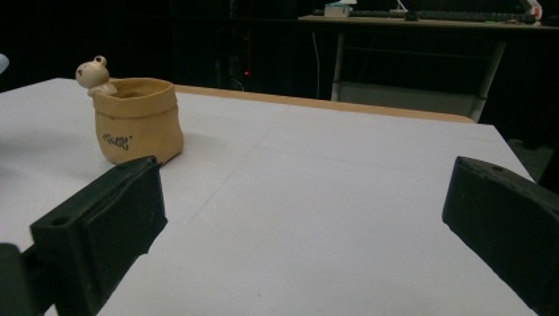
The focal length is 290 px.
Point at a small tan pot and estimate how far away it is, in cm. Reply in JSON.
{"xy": [137, 119], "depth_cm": 26.3}
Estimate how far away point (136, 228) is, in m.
0.076
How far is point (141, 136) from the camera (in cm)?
27.0
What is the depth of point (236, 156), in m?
0.316
